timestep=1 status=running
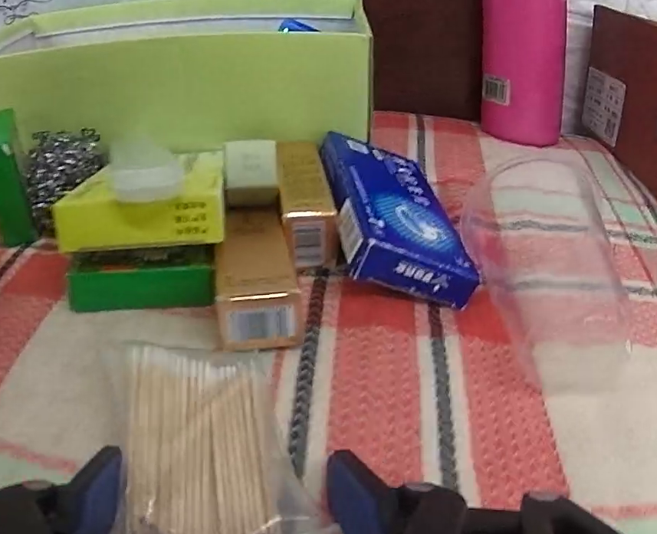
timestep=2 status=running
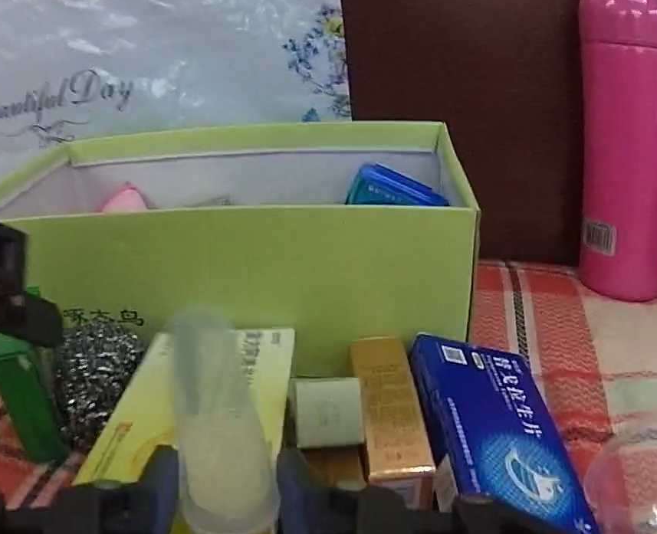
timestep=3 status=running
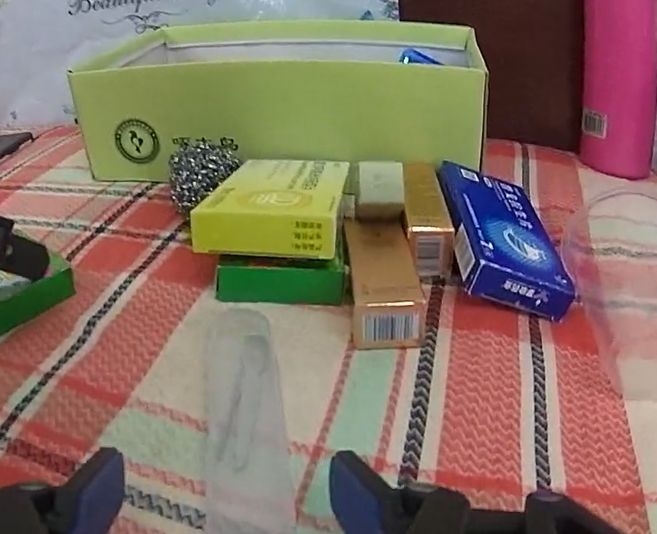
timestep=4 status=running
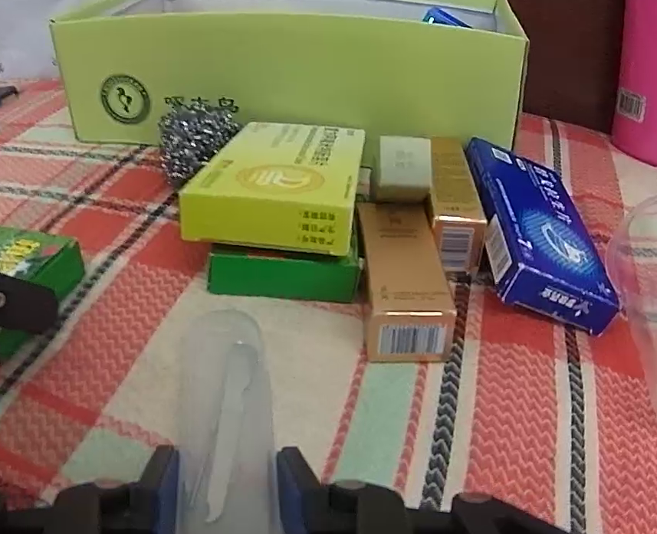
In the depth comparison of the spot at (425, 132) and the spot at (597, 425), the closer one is the spot at (597, 425).
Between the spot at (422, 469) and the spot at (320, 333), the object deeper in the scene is the spot at (320, 333).
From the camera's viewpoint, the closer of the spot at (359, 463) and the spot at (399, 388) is the spot at (359, 463).
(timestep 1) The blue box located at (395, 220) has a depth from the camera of 24.7 centimeters.
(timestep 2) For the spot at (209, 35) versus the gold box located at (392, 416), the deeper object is the spot at (209, 35).
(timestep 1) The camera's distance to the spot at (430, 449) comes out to 18.0 centimeters.
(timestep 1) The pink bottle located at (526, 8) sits 36.0 centimeters from the camera.
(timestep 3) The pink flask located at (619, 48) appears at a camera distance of 37.3 centimeters.
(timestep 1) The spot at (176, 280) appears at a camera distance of 22.8 centimeters.
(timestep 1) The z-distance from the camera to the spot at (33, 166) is 27.0 centimeters.
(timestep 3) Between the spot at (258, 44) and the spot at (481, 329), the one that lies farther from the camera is the spot at (258, 44).
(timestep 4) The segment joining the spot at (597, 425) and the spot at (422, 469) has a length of 7.3 centimeters.
